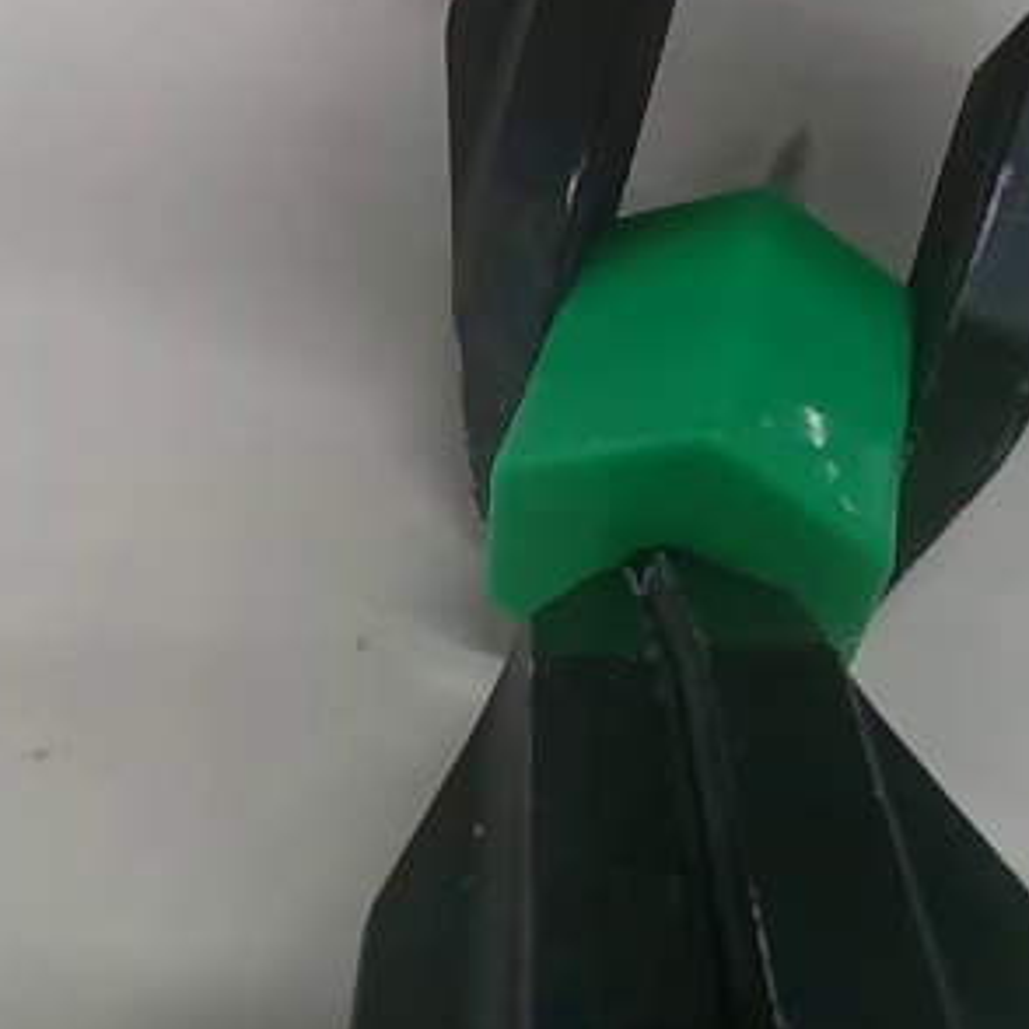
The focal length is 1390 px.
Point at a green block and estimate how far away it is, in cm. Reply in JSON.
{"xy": [715, 397], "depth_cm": 9.2}
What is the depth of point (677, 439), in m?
0.09
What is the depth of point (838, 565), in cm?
9.3
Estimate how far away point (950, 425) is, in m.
0.10
